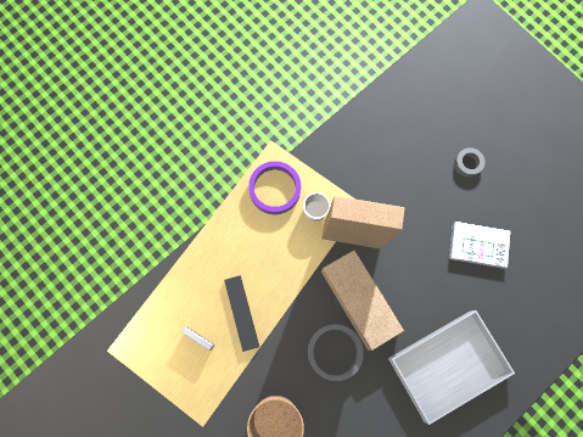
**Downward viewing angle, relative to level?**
about 78 deg

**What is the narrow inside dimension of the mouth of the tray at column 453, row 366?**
about 11.2 centimeters

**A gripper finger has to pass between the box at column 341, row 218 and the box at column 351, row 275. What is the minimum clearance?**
about 1.8 centimeters

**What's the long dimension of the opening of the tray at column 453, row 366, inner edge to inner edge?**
about 16.2 centimeters

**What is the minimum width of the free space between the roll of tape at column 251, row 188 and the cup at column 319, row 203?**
about 1.4 centimeters

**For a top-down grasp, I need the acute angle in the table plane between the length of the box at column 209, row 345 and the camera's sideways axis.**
about 32 deg

